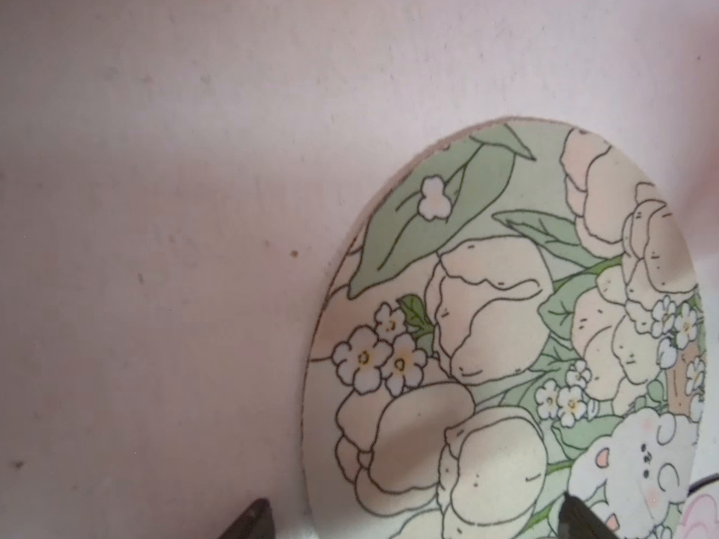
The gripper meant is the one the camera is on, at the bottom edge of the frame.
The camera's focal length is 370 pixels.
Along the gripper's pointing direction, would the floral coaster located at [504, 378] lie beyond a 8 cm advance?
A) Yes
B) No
B
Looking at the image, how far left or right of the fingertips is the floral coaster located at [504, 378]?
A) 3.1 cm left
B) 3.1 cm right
B
